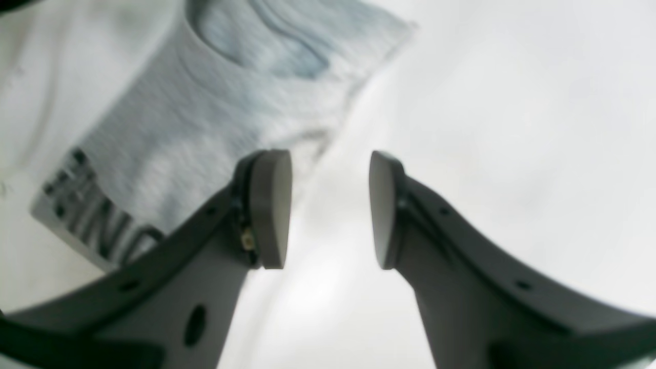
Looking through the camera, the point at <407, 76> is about 0.23 meters away.
